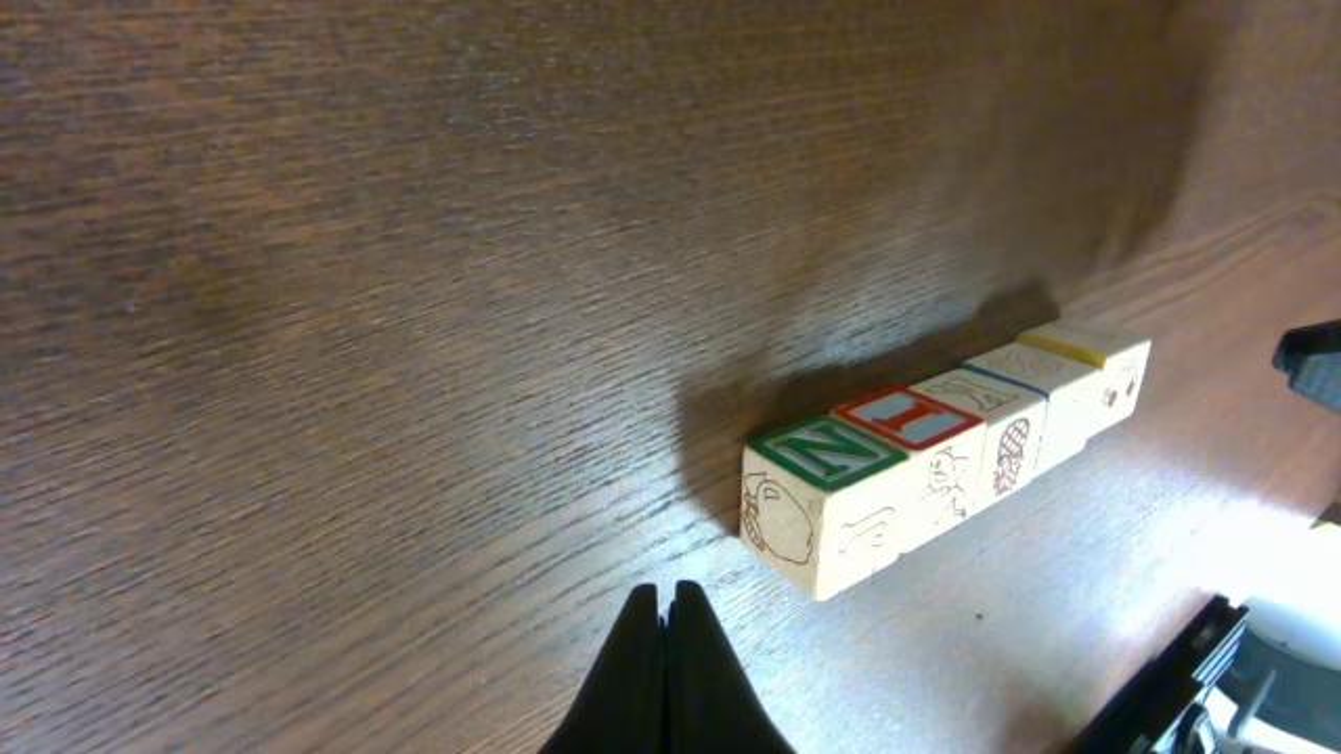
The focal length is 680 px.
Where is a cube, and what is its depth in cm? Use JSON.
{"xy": [1021, 365], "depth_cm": 20.9}
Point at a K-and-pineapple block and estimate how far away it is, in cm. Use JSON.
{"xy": [998, 401], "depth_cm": 19.1}
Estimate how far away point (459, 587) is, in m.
0.138
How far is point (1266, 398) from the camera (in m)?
0.427
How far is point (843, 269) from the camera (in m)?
0.172
